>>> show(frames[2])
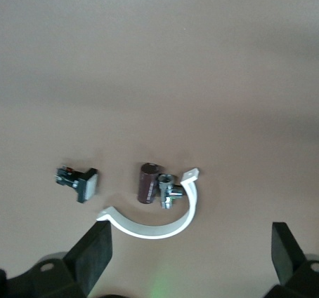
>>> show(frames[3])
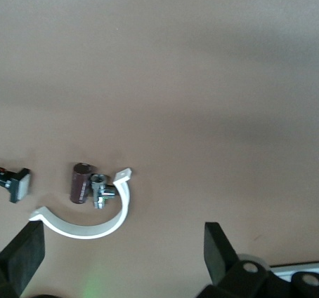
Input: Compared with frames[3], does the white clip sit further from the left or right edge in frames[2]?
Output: left
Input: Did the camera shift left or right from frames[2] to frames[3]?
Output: right
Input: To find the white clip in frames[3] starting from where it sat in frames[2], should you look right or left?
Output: left
